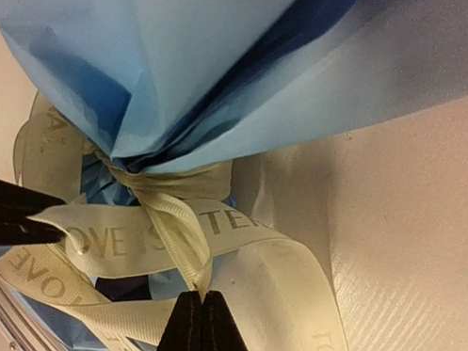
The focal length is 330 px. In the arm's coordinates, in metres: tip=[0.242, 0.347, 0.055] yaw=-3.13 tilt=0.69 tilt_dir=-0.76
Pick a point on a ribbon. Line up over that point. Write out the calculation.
Ribbon: pixel (187, 240)
Going straight down, the gripper lands at: (265, 252)
Offset right in the picture ≈ -0.007 m
Offset up in the picture ≈ 0.020 m
Picture right, in the arm's axes = (cos(yaw), sin(yaw)) = (cos(-3.13), sin(-3.13)) = (-1.000, -0.012)
Picture up, in the arm's axes = (-sin(yaw), cos(yaw)) = (0.012, -1.000)
Move = offset right × picture right + offset up × picture up = -0.007 × (-1.000, -0.012) + 0.020 × (0.012, -1.000) = (0.007, -0.020) m
Target = tip + move = (0.242, 0.347) + (0.007, -0.020) = (0.249, 0.327) m
Length of the move = √(0.007² + (-0.020)²) = 0.021 m
Lined up already (within 0.02 m)? 0.021 ≥ 0.02, so no
